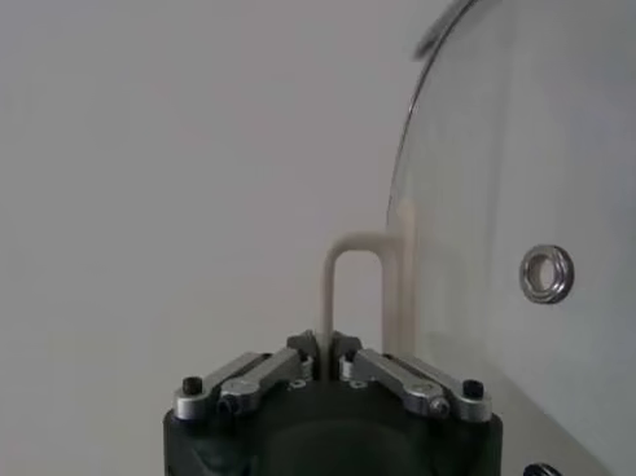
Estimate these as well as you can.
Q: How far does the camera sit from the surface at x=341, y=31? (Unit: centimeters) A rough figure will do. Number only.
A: 51
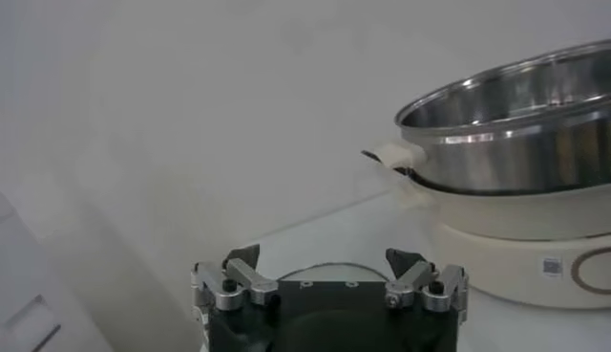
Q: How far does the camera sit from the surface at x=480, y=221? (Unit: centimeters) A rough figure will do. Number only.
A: 34
